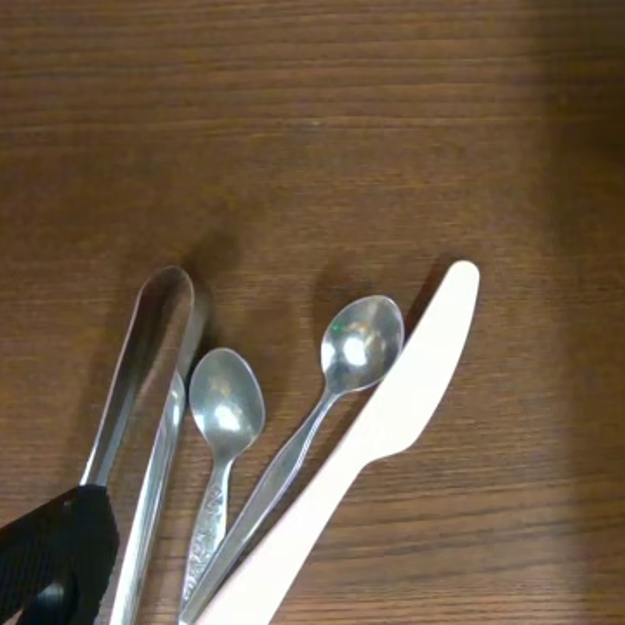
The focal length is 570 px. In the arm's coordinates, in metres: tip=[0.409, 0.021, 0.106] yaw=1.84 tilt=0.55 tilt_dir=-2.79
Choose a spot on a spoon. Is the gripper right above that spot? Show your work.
Spoon: at (228, 400)
Where the gripper would land: (396, 435)
Offset right in the image ≈ -0.059 m
Offset up in the image ≈ 0.013 m
Image right, in the arm's axes = (cos(yaw), sin(yaw)) = (cos(1.84), sin(1.84)) = (-0.266, 0.964)
Image up, in the arm's axes = (-sin(yaw), cos(yaw)) = (-0.964, -0.266)
Move = offset right × image right + offset up × image up = -0.059 × (-0.266, 0.964) + 0.013 × (-0.964, -0.266) = (0.003, -0.060) m
New position = tip + move = (0.409, 0.021) + (0.003, -0.060) = (0.412, -0.039) m
Distance to move = √(0.003² + (-0.060)²) = 0.060 m
Lined up (within 0.02 m)? 0.060 ≥ 0.02, so no
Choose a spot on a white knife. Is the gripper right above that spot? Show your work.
White knife: at (396, 414)
Where the gripper would land: (396, 435)
Offset right in the image ≈ 0.000 m
Offset up in the image ≈ 0.007 m
Image right, in the arm's axes = (cos(yaw), sin(yaw)) = (cos(1.84), sin(1.84)) = (-0.266, 0.964)
Image up, in the arm's axes = (-sin(yaw), cos(yaw)) = (-0.964, -0.266)
Move = offset right × image right + offset up × image up = 0.000 × (-0.266, 0.964) + 0.007 × (-0.964, -0.266) = (-0.007, -0.002) m
New position = tip + move = (0.409, 0.021) + (-0.007, -0.002) = (0.402, 0.019) m
Distance to move = √((-0.007)² + (-0.002)²) = 0.007 m
Lined up (within 0.02 m)? 0.007 < 0.02, so yes
